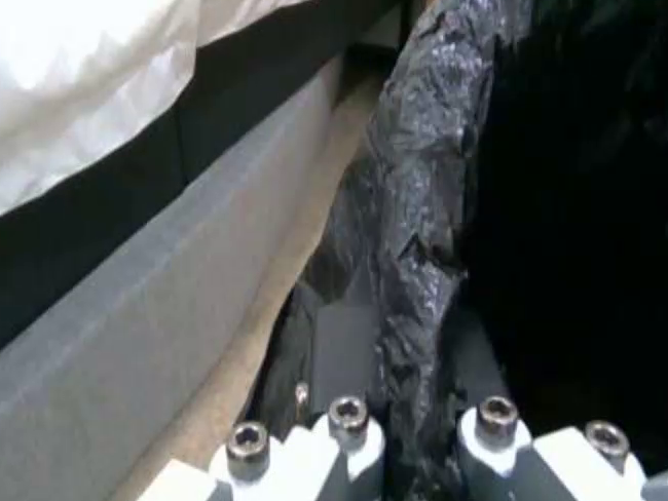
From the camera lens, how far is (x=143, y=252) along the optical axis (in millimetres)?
509

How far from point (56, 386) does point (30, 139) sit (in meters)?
0.162

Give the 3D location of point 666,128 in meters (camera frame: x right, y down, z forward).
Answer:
(0.122, -0.033, 0.184)

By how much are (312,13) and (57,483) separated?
57.1 centimetres

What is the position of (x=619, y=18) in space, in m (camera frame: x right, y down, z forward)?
(0.091, -0.055, 0.161)

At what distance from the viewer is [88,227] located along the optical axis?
1.475 feet

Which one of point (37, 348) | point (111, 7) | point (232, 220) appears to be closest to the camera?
point (111, 7)

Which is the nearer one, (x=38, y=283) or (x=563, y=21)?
(x=563, y=21)

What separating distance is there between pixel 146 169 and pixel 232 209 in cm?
14.3

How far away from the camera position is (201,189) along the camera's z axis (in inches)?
23.42

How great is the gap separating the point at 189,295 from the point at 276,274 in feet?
0.765

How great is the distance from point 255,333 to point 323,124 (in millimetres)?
398

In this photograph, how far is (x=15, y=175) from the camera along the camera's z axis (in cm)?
34.3

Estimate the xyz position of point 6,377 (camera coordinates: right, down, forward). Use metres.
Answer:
(-0.252, 0.074, 0.385)

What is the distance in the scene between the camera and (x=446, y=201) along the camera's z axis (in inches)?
4.33

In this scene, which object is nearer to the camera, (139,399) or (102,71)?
(102,71)

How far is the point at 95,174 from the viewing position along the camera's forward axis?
0.440 m

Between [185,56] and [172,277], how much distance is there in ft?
0.586

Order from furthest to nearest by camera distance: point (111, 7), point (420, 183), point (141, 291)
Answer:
1. point (141, 291)
2. point (111, 7)
3. point (420, 183)

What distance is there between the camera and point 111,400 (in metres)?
0.480

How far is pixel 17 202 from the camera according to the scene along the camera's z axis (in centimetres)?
35.3

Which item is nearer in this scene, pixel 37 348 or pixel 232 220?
pixel 37 348

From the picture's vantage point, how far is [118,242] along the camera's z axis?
492 millimetres
